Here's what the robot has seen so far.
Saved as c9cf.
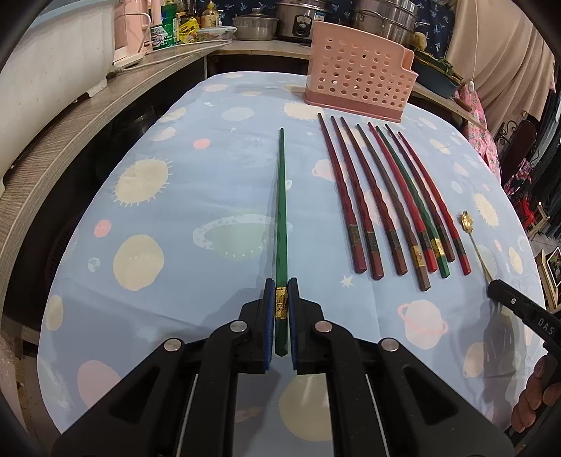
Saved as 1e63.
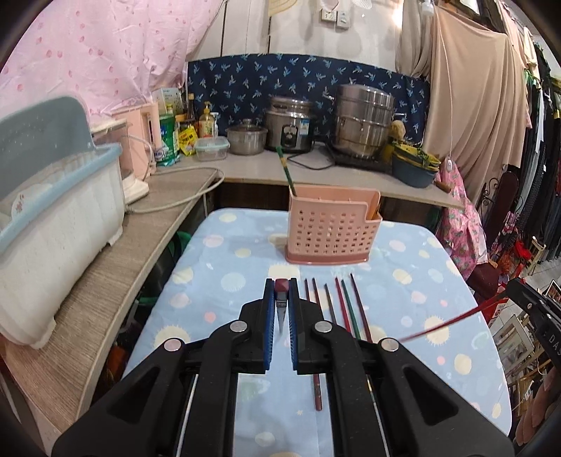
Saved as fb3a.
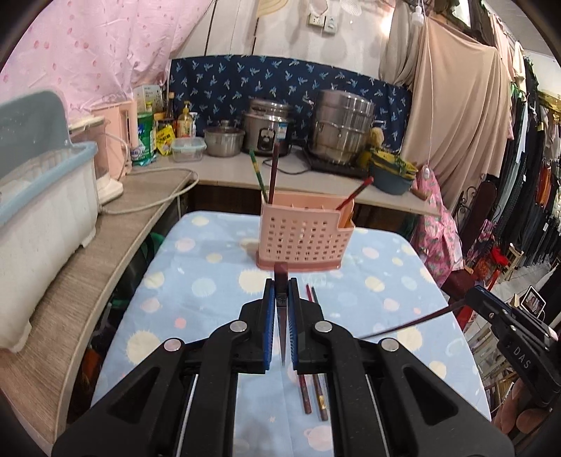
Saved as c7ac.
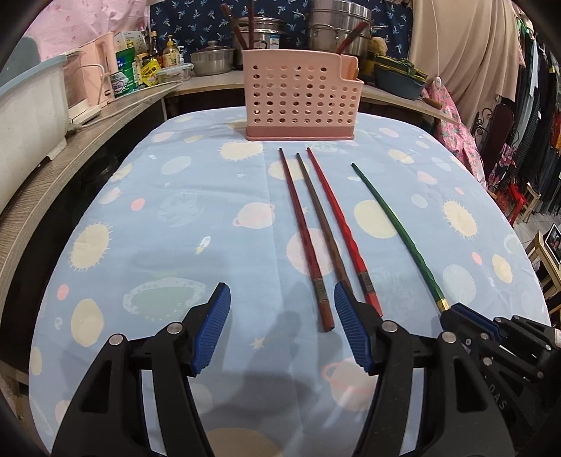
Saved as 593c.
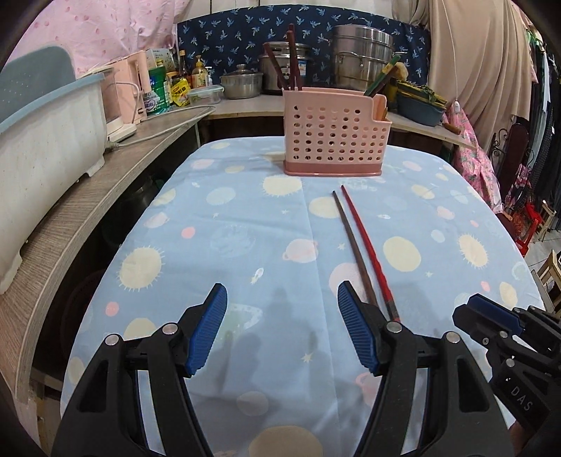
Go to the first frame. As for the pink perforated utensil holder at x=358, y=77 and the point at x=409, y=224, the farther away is the pink perforated utensil holder at x=358, y=77.
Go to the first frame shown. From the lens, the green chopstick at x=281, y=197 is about 0.176 metres away.
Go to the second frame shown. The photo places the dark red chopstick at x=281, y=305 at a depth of 0.122 metres.
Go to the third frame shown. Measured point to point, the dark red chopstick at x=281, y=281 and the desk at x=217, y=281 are 0.297 metres apart.
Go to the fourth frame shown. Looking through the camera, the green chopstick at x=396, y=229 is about 0.198 metres away.
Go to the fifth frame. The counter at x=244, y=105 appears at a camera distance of 0.672 metres.
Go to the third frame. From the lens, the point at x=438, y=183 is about 1.187 metres away.
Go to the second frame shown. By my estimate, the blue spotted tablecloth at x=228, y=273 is 0.398 metres from the camera.
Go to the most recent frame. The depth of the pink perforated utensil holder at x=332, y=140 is 0.319 metres.
